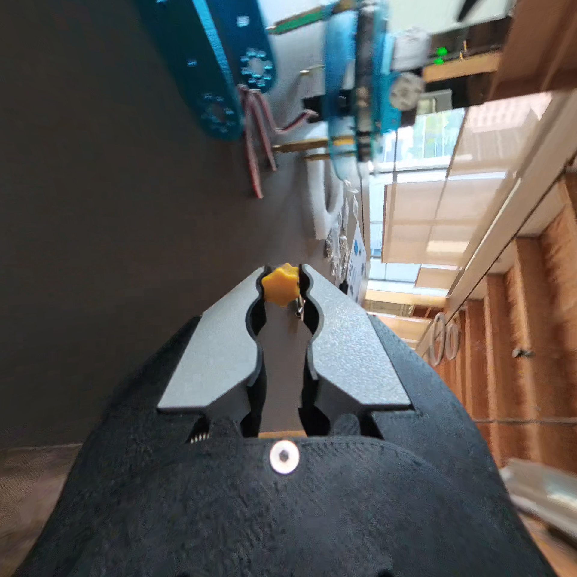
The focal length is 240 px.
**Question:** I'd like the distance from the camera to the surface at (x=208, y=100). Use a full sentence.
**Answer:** From the look of it, the surface at (x=208, y=100) is 0.11 m from the camera.

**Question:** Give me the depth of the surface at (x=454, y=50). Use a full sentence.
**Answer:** In this image, the depth of the surface at (x=454, y=50) is roughly 2.62 m.

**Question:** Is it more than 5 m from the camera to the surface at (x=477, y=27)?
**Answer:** No.

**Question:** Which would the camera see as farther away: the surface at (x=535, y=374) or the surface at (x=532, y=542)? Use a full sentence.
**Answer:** Of the surface at (x=535, y=374) and the surface at (x=532, y=542), the one sitting further away is the surface at (x=535, y=374).

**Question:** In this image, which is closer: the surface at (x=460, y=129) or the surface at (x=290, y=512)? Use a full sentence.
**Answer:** In this photo, of the surface at (x=460, y=129) and the surface at (x=290, y=512), the one closer to the camera is the surface at (x=290, y=512).

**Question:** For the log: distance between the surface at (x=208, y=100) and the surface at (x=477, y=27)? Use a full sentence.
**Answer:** A straight line from the surface at (x=208, y=100) to the surface at (x=477, y=27) would be 3.97 m long.

